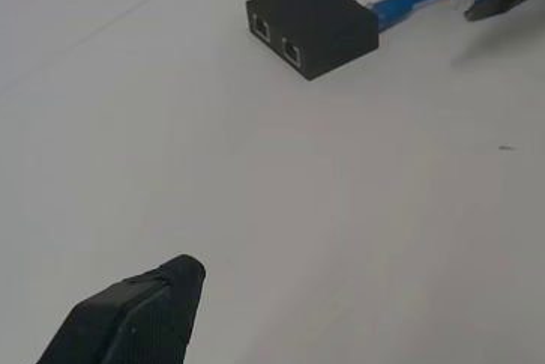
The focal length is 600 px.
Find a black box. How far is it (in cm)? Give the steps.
Position in the image: (313, 24)
Opposite edges: (269, 45), (359, 3)
Apparent size = sqrt((359 - 269)^2 + (45 - 3)^2) = 99 px
Actual size: about 5.0 cm
Distance = focal length * actual size / apparent size = 600 * 5.0 / 99 = 30.3 cm
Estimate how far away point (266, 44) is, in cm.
30.1
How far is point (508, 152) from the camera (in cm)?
24.1
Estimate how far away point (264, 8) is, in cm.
30.0
